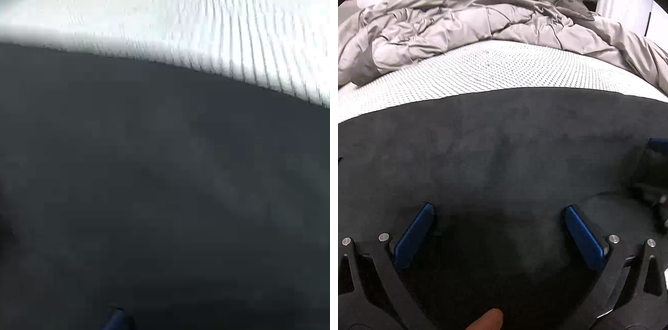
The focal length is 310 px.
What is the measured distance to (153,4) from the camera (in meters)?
0.369

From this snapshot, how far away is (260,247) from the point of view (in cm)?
12.0

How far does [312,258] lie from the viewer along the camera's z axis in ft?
0.370

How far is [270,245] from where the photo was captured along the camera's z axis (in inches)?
4.73

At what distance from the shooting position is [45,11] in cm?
44.1

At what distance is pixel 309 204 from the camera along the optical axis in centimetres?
13.1

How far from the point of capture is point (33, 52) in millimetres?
312

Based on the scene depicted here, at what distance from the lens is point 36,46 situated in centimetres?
32.2

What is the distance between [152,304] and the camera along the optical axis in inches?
4.31
